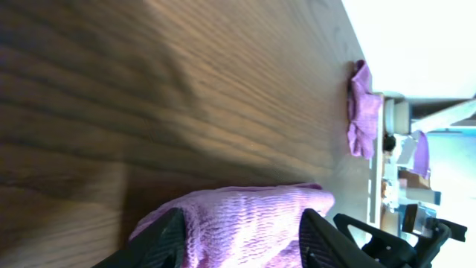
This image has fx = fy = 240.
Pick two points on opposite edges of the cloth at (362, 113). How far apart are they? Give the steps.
True size ≈ 21.3 cm
Edge pixels: (357, 156), (369, 70)
Apparent size = sqrt((369 - 357)^2 + (156 - 70)^2) = 87 px
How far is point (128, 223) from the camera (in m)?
0.121
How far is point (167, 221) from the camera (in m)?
0.079
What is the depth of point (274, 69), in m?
0.249
